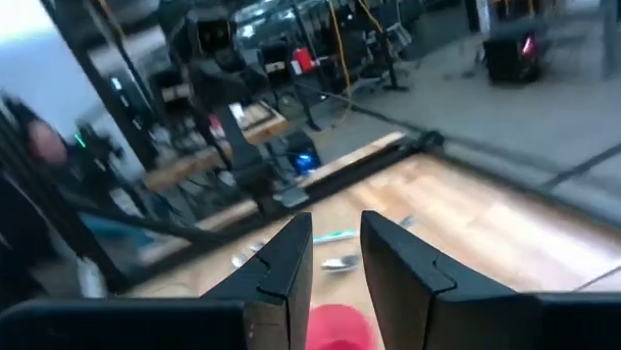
Operator: Where along the depth axis is point (484, 112), counting from the camera? Roughly is fine.
Robot: The camera is 296 cm from point (484, 112).
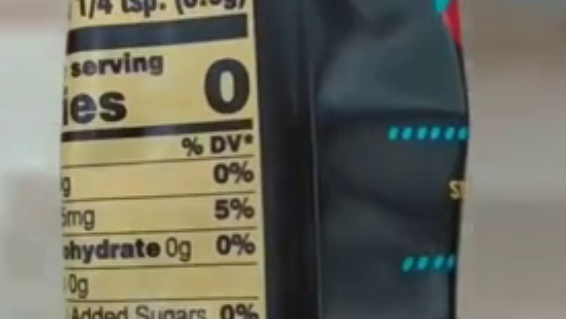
Operator: Where along the depth axis is point (219, 42), counting from the camera? Roughly is fine.
Robot: The camera is 7 cm from point (219, 42).
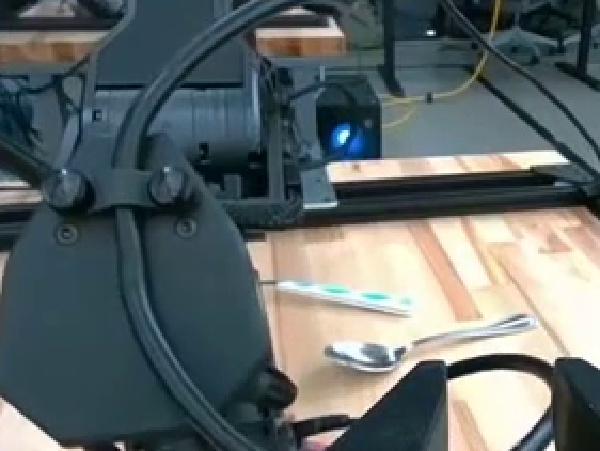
Operator: Where along the depth axis is point (468, 73), counting from the camera? Roughly is fine.
Robot: The camera is 451 cm from point (468, 73).
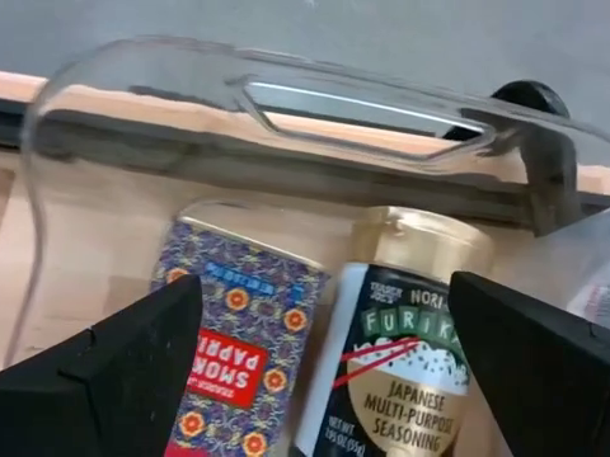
Operator: Where along the depth axis is point (223, 99), counting from the camera? Roughly is fine.
Robot: The camera is 21 cm from point (223, 99).
